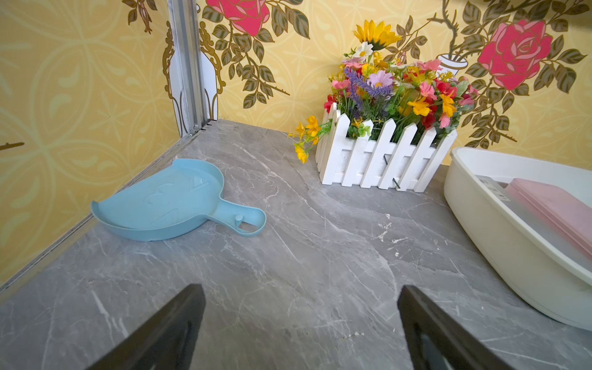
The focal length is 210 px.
Q1. Now find how far the spot at pixel (76, 26) is from the spot at pixel (333, 40). Answer in inches. Format: JSON
A1. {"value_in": 15.5}

Q2. What's the spatial distance between the spot at pixel (329, 203) and the spot at pixel (442, 21) (inches)? Format: JSON
A2. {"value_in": 15.6}

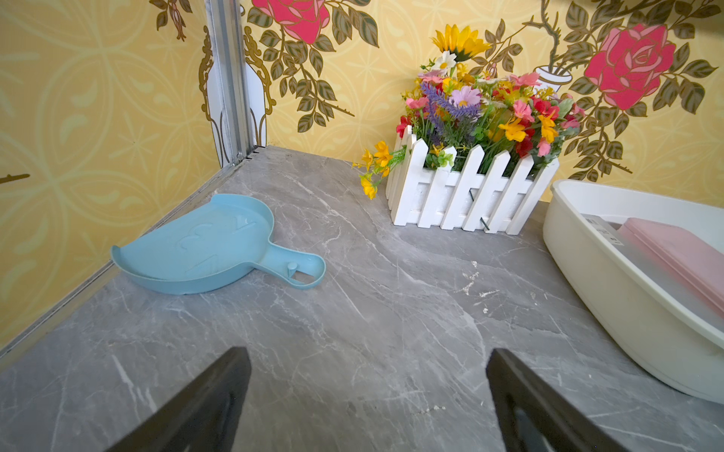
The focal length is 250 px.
Q3. Now find how far the spot at pixel (313, 159) is from the spot at pixel (67, 145). Answer in inches. Format: JSON
A3. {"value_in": 12.6}

Q4. What's the spatial distance between the spot at pixel (227, 403) and the spot at pixel (229, 110) (inches)? Format: JSON
A4. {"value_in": 19.6}

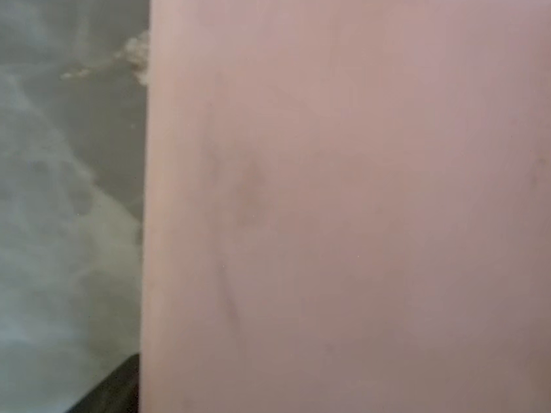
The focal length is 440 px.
Q5. Now find how far the spot at pixel (62, 19) is from the spot at pixel (90, 194). Answer in inches. Format: JSON
A5. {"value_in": 1.3}

Q6. What's the spatial distance between the spot at pixel (29, 362) and the spot at pixel (75, 106) (inches)? Format: JSON
A6. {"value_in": 2.1}

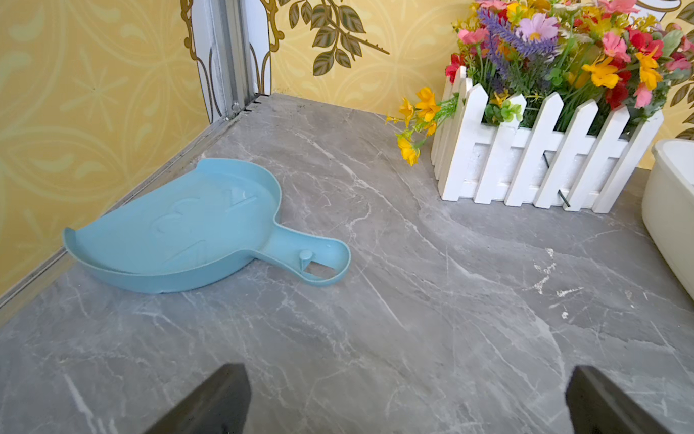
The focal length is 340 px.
Q7. Now find how far the spot at pixel (471, 194) is from the spot at pixel (501, 396). Answer in inches. Format: JSON
A7. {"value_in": 7.7}

Q8. What's the spatial distance between the spot at pixel (124, 309) and the spot at pixel (616, 236) (inches)? Format: JSON
A8. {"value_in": 17.0}

